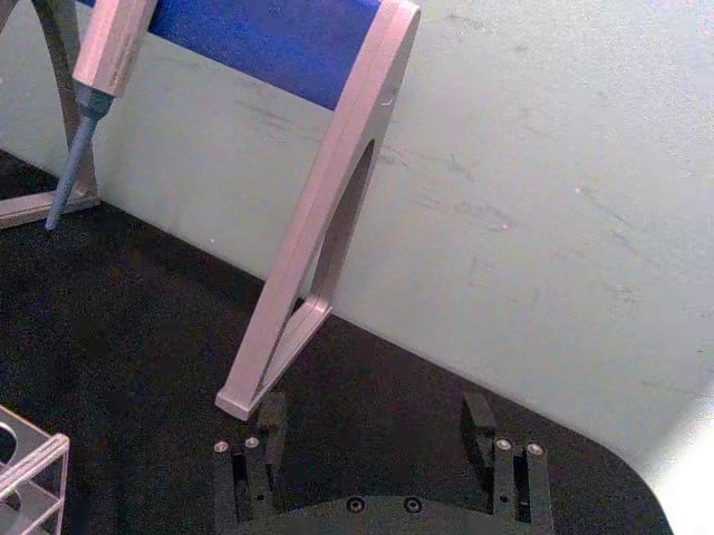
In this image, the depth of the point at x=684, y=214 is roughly 34.2 cm.
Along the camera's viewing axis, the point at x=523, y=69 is 33.7 cm out.
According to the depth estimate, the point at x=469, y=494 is 31.1 cm from the camera.
